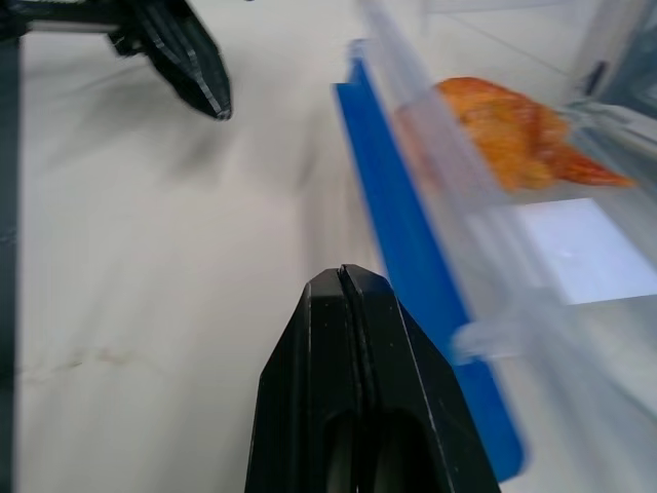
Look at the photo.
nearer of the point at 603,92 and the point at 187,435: the point at 187,435
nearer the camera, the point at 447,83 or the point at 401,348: the point at 401,348
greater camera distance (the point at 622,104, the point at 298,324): the point at 622,104
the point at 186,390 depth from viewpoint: 152 millimetres
